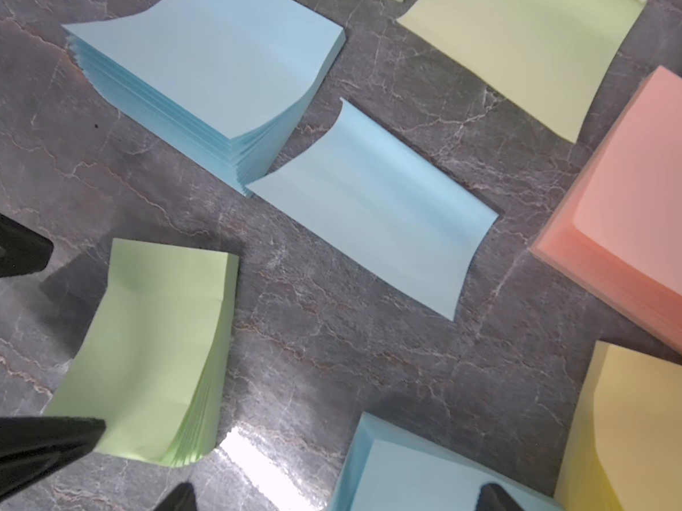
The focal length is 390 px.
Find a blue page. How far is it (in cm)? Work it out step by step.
Pixel: (360, 187)
Edges: (306, 151), (470, 261)
Apparent span = sqrt((470 - 306)^2 + (261 - 151)^2) = 197 px
Actual span ≈ 8.0 cm
Depth = focal length * actual span / apparent span = 390 * 8.0 / 197 = 15.8 cm
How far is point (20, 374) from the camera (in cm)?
17.8
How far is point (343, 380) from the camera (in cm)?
16.1
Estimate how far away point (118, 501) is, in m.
0.167
